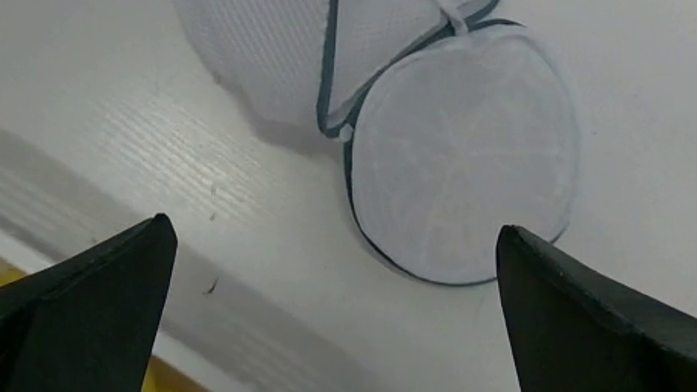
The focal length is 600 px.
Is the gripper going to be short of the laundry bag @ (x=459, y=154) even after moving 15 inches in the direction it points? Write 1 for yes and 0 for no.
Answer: 0
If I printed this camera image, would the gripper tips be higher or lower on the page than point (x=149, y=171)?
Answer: lower
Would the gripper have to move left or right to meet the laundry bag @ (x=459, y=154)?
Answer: right
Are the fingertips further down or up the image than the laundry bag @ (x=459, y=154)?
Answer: down
